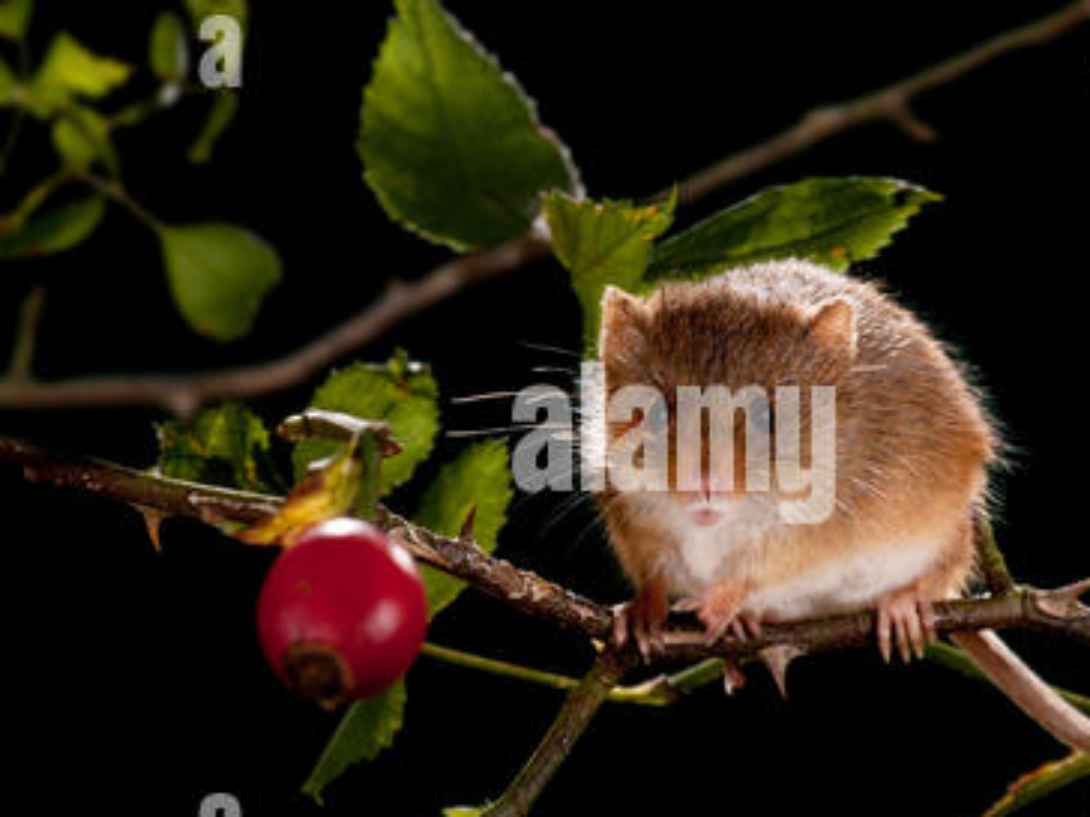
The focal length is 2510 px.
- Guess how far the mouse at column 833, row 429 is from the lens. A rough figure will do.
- 26cm
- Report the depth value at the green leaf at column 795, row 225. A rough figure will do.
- 23cm
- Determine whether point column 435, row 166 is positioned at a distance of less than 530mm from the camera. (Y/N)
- Y
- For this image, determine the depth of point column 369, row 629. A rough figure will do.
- 17cm
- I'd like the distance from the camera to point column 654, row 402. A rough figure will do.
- 25cm
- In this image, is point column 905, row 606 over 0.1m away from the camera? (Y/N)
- Y
